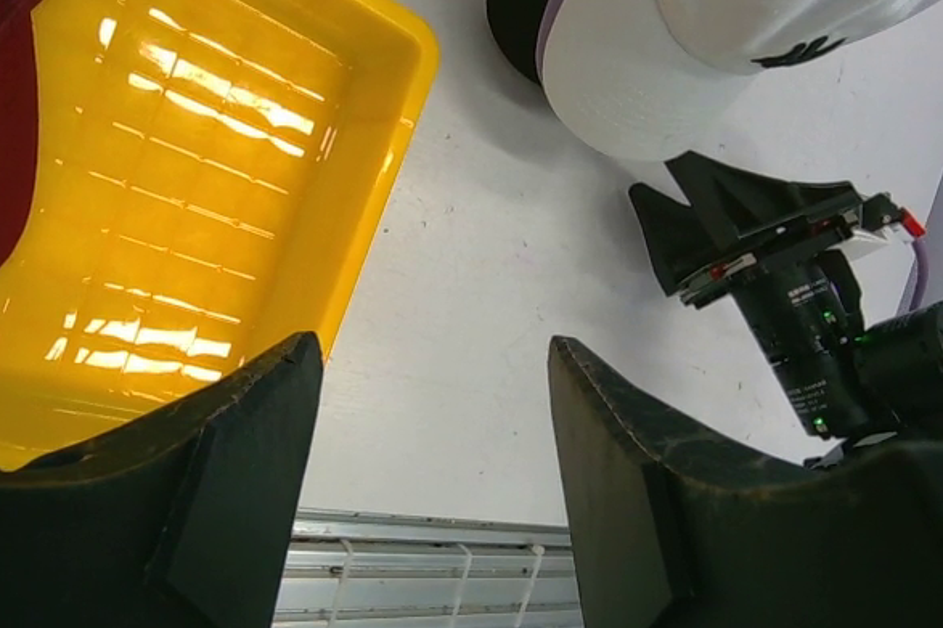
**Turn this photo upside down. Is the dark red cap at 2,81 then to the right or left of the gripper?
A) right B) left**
A

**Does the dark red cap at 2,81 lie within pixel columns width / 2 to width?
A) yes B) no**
B

